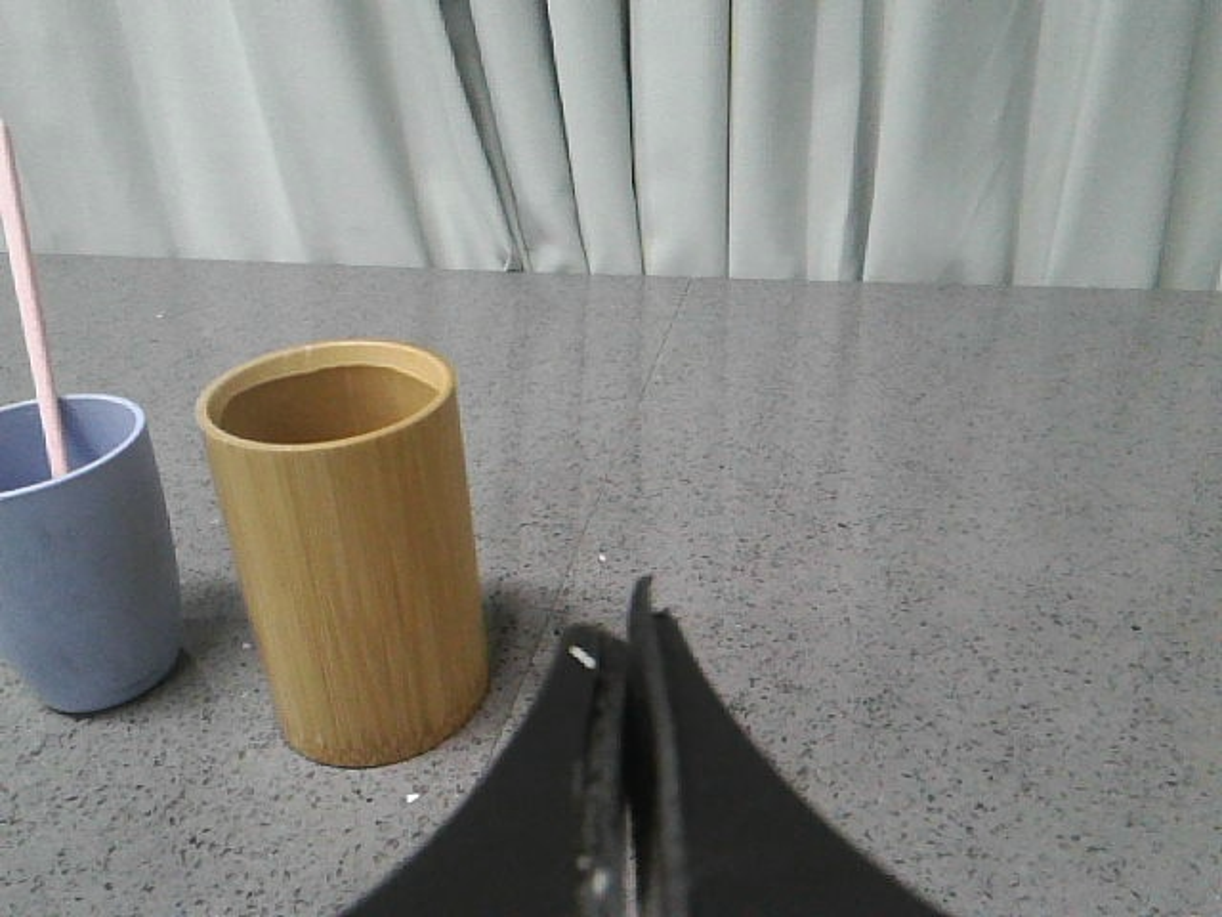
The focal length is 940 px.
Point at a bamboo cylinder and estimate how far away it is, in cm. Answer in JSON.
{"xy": [379, 545], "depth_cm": 29.4}
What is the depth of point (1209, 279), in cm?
70.6
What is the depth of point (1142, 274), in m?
0.709
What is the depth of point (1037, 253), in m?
0.727
